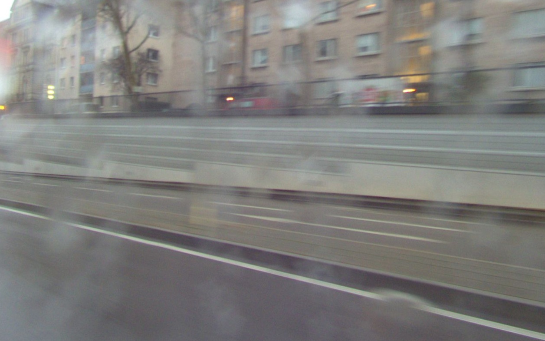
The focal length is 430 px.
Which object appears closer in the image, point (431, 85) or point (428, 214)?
point (428, 214)

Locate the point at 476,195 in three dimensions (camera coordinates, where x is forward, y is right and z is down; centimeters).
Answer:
(1252, 571, 66)

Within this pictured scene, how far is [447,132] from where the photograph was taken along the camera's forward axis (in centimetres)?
1296

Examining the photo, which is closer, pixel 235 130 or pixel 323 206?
pixel 323 206

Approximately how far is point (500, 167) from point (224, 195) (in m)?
10.7

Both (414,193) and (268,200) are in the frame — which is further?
(268,200)

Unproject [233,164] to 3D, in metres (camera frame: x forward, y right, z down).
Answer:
(18.38, -1.67, -0.24)

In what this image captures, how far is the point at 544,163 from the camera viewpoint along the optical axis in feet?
37.8

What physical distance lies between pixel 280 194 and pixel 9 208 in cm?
883

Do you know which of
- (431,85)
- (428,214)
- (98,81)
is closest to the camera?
(428,214)

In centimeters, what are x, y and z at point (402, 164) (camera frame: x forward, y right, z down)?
(1384, 408, -18)

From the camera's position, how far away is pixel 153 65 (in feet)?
170

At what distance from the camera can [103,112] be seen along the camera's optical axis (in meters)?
24.9

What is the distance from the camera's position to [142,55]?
43613 mm

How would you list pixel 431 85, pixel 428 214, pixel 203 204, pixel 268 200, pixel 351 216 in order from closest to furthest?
pixel 428 214
pixel 351 216
pixel 268 200
pixel 203 204
pixel 431 85

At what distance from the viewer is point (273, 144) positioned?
17054mm

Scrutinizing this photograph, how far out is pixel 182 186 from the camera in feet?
64.3

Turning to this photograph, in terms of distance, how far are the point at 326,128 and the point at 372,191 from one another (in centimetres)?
273

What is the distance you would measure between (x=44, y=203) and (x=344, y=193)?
9461 millimetres

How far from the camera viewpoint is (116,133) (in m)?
24.3

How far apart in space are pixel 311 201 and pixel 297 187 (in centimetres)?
89

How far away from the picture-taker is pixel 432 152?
13.2 meters

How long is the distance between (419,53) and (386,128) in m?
15.2
